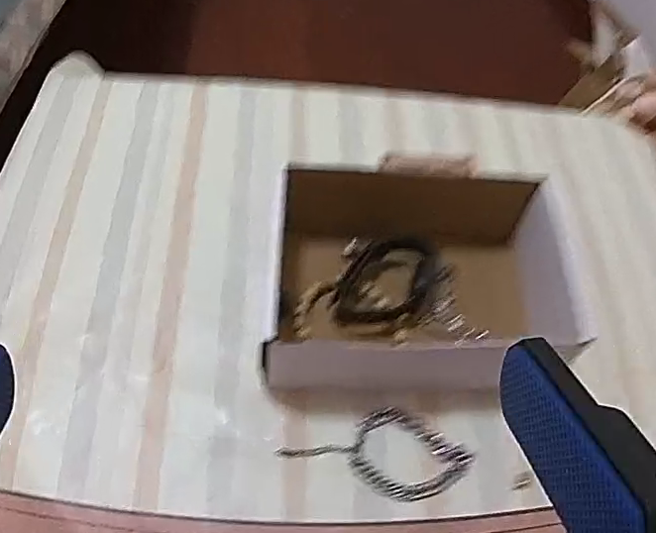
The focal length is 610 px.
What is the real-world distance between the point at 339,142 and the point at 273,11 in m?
0.967

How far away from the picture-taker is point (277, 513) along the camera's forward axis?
0.323 metres

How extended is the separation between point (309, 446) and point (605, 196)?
31.8 cm

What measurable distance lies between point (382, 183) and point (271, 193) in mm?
98

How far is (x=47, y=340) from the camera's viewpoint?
14.16 inches

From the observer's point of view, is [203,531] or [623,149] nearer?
[203,531]

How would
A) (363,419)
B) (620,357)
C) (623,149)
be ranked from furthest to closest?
(623,149), (620,357), (363,419)

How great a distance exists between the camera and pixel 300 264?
0.411 metres

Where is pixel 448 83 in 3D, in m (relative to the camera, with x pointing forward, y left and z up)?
(1.223, -0.260, 0.376)

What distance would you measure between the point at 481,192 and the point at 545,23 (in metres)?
1.239

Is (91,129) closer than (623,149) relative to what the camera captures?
Yes

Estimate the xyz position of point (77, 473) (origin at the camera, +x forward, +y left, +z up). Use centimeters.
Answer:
(31.9, 14.0, -12.5)

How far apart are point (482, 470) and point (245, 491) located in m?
0.139

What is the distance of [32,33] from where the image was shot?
57.1 centimetres

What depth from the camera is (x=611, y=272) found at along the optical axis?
43.4cm

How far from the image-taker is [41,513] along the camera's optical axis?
30.1 centimetres

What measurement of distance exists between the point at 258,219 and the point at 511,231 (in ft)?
0.603

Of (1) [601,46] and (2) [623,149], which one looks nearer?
(2) [623,149]

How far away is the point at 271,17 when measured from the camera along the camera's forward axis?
1.294 m

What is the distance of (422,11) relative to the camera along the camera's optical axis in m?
1.362

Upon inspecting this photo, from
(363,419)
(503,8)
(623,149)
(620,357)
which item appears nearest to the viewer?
(363,419)

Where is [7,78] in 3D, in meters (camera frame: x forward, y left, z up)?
(0.535, 0.325, 0.184)

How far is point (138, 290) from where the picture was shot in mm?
388
